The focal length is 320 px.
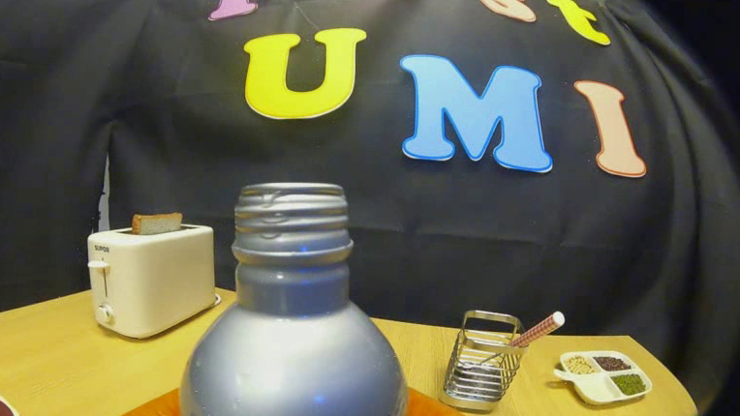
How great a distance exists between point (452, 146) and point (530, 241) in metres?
0.251

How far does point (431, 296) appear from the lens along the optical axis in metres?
0.588

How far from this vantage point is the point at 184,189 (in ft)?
2.262

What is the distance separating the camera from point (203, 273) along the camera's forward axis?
1.494ft

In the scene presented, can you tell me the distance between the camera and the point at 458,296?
0.579m

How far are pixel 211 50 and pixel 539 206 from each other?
0.893m

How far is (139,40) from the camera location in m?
0.750

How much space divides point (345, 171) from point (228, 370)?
0.579 metres

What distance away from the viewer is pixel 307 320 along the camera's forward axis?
7.1cm

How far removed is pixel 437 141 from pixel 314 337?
0.580 metres

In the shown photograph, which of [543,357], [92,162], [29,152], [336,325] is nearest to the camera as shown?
[336,325]

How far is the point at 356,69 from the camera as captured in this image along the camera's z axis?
2.074 ft

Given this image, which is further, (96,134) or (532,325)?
(96,134)

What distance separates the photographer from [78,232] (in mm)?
621

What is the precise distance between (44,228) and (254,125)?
669 mm

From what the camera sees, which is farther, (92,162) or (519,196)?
(92,162)

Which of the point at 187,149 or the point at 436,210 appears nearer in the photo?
the point at 436,210

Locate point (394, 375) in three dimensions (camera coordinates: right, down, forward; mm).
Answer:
(9, 51, 75)

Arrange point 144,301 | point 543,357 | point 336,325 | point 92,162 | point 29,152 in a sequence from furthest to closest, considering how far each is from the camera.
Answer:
point 92,162 > point 29,152 > point 543,357 > point 144,301 > point 336,325

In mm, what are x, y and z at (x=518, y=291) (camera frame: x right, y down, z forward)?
(303, 170, 560)

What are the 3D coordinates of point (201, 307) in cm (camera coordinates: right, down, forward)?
(-27.0, 18.3, 44.0)

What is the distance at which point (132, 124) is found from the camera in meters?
0.730
